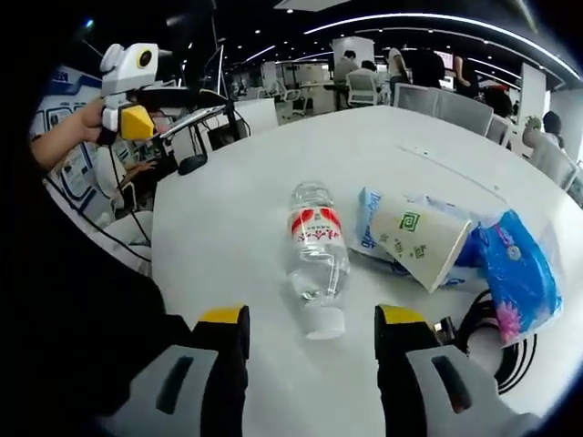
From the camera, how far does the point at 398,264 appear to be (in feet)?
0.590

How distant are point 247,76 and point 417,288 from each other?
5605 mm

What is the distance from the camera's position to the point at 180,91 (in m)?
0.181

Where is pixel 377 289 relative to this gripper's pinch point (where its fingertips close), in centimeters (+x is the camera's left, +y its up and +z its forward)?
(-6.0, -1.1, 4.7)

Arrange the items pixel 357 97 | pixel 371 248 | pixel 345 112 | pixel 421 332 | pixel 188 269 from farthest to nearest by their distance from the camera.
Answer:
pixel 357 97
pixel 345 112
pixel 188 269
pixel 371 248
pixel 421 332

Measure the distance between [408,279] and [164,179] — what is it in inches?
26.57

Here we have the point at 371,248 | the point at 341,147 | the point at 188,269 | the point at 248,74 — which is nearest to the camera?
the point at 371,248

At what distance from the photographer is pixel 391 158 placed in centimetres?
38.0

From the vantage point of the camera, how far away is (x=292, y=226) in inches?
7.57

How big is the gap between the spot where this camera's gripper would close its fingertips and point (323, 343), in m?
0.052

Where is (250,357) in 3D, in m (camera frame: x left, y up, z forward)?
(0.050, -0.122, 0.136)

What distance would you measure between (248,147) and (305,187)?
1.279 feet

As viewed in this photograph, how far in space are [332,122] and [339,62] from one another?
302.3 cm

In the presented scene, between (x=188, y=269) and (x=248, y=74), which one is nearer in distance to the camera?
(x=188, y=269)

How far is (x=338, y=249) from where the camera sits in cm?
16.5

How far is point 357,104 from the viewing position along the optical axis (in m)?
2.551

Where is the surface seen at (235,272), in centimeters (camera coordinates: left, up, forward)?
(8.4, -5.9, 21.0)

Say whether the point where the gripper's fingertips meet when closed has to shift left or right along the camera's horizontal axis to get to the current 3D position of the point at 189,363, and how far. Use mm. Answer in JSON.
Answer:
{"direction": "left", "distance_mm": 57}

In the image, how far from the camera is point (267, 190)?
1.093 ft

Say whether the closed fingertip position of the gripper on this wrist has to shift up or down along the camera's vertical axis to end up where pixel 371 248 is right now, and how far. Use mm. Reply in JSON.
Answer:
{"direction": "up", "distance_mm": 28}

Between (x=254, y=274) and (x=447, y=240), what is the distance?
193 millimetres

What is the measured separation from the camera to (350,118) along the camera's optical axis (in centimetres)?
68.0

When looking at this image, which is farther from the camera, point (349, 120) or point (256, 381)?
point (349, 120)

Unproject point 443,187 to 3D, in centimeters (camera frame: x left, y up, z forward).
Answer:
(-25.3, 6.5, 28.7)

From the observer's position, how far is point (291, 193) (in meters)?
0.317

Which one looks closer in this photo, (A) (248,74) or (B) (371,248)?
(B) (371,248)

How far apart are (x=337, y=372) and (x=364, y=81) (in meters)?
3.147
